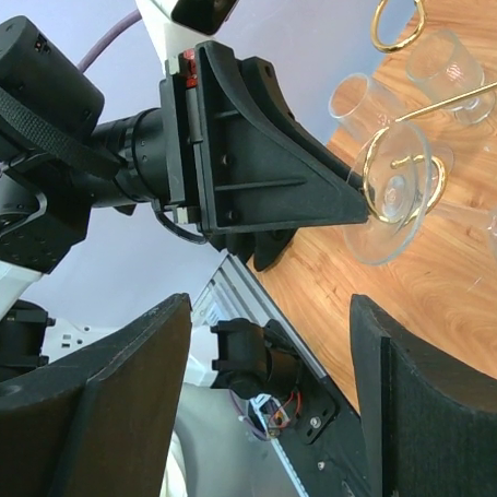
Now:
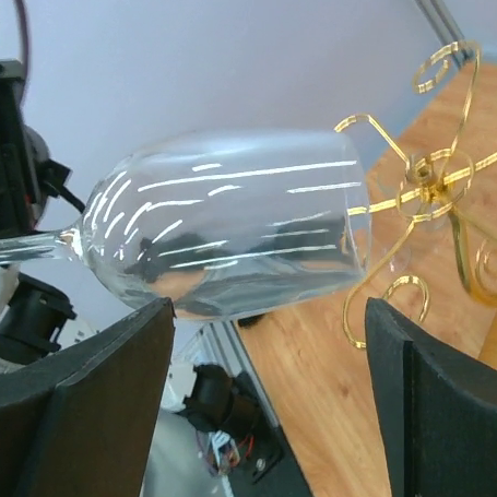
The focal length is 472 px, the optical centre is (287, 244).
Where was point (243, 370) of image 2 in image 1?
[270, 319]
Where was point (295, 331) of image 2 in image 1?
[324, 266]
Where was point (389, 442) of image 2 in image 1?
on the gripper
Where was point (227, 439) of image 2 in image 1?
[268, 398]
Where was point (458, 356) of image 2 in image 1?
on the gripper
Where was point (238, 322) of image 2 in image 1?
[254, 266]
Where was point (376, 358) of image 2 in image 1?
on the gripper
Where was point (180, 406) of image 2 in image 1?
[211, 376]
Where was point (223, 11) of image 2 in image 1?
out of view
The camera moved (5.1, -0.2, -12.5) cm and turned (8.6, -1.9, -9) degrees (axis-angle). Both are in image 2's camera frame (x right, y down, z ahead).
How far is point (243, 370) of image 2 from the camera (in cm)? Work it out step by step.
Match in image 1: (270, 319)
Lens distortion: small
Without the rotation = (270, 319) rotated by (-8.6, 1.9, 9) degrees = (268, 391)
Shift in x = 268 - 243 = 25 px
Pixels from centre = 268 - 287 = -19 px
Depth = (focal length × move right - pixels from centre × move ahead) / shift = (472 × 5.1 - (-19) × (-12.5)) / 25 = (2407.2 - 237.5) / 25 = 2169.7 / 25 = 86.8 cm
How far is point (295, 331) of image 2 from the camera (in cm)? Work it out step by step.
Match in image 1: (324, 266)
Lens distortion: small
Without the rotation = (324, 266) rotated by (-8.6, 1.9, 9) degrees = (331, 345)
Shift in x = 331 - 295 = 36 px
Pixels from centre = 331 - 287 = 44 px
Depth = (focal length × move right - pixels from centre × move ahead) / shift = (472 × 5.1 - 44 × (-12.5)) / 36 = (2407.2 - (-550)) / 36 = 2957.2 / 36 = 82.1 cm
